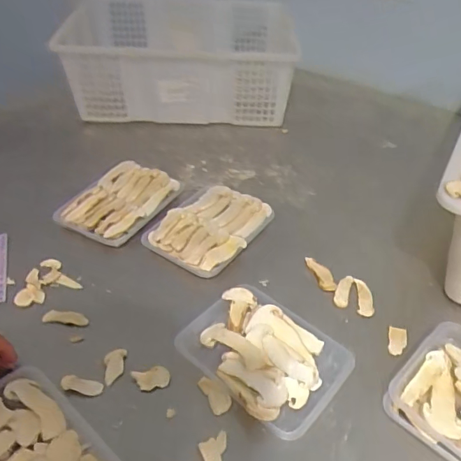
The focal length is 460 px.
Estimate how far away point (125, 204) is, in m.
0.721
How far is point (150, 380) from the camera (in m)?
0.525
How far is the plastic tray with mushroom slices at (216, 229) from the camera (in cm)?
71.0
